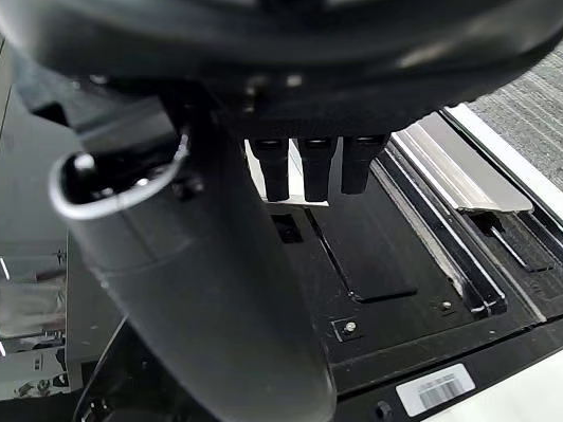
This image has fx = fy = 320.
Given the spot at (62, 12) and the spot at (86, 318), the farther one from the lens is the spot at (86, 318).
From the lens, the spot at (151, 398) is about 0.084 meters away.
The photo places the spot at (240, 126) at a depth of 0.075 meters.
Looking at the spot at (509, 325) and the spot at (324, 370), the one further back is the spot at (509, 325).
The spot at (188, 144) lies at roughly 0.052 meters from the camera.
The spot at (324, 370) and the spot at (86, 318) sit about 0.137 meters from each other.
